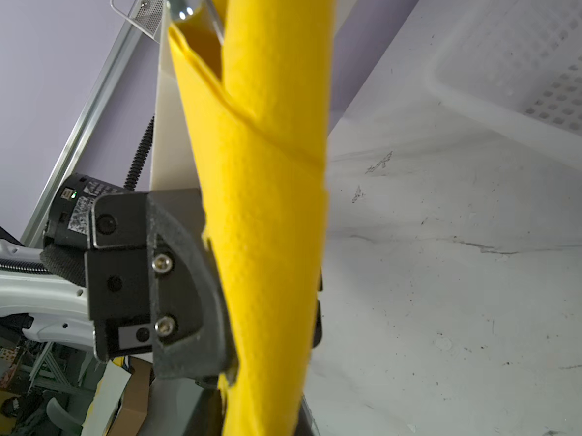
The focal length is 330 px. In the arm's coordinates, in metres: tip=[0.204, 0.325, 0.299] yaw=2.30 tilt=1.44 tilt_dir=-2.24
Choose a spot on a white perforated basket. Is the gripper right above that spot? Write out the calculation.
White perforated basket: at (580, 62)
Spot straight below the gripper: (238, 402)
Offset right in the image ≈ 0.208 m
Offset up in the image ≈ 0.293 m
Image right, in the arm's axes = (cos(yaw), sin(yaw)) = (cos(2.30), sin(2.30)) = (-0.666, 0.746)
Image up, in the arm's axes = (-sin(yaw), cos(yaw)) = (-0.746, -0.666)
Move = offset right × image right + offset up × image up = 0.208 × (-0.666, 0.746) + 0.293 × (-0.746, -0.666) = (-0.357, -0.040) m
Target = tip + move = (0.204, 0.325) + (-0.357, -0.040) = (-0.153, 0.285) m
Length of the move = √((-0.357)² + (-0.040)²) = 0.359 m
Lined up (within 0.02 m)? 0.359 ≥ 0.02, so no
